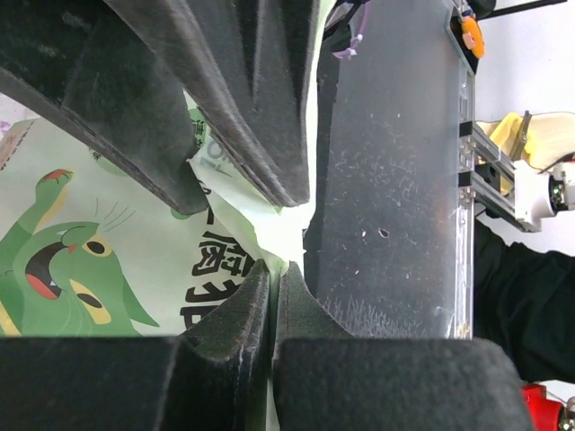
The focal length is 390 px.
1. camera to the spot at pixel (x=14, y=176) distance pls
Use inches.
7.6 in
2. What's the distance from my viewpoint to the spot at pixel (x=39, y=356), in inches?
1.3 in
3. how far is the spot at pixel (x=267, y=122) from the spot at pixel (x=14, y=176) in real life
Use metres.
0.160 m
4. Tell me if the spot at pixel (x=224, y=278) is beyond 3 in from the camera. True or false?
true
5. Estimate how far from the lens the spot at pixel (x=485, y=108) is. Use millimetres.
2173 mm
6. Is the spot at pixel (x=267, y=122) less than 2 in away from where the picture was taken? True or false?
false
